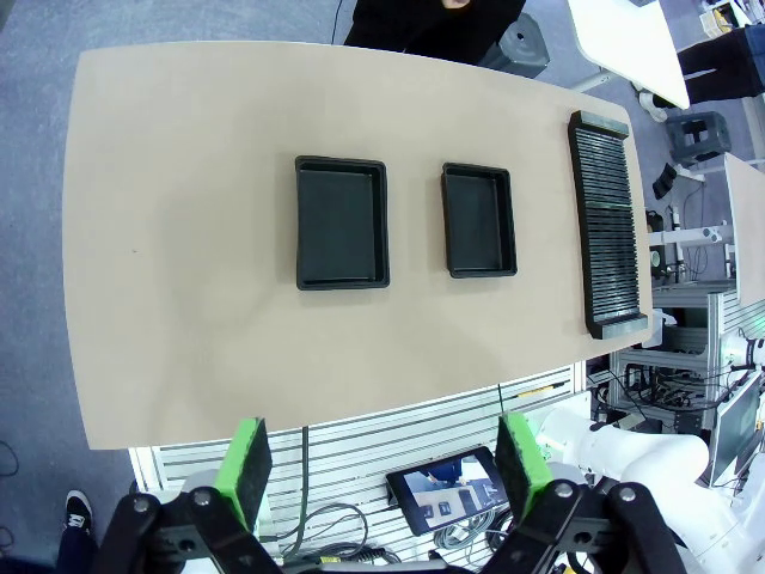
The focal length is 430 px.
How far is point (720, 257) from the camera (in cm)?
280.5
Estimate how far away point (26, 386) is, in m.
1.097
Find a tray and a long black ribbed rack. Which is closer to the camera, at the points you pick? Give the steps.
Tray: pixel (341, 191), depth ≈ 63.2 cm
Long black ribbed rack: pixel (595, 138), depth ≈ 82.9 cm
Comparison: 63.2 < 82.9
Closer: tray
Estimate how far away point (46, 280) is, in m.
1.134
